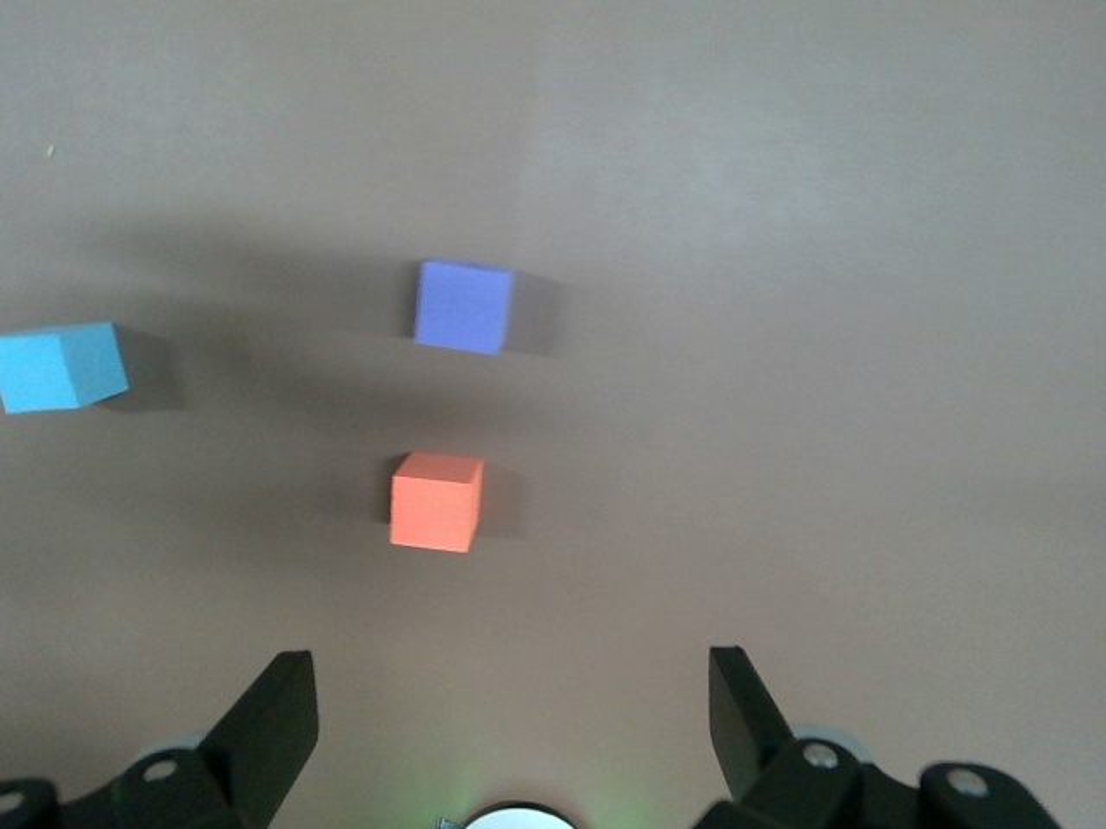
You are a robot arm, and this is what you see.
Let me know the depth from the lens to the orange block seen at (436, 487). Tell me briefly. 20.6 in or so.
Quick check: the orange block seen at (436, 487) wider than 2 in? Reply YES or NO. YES
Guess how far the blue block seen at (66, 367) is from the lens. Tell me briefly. It's 19.7 in away.
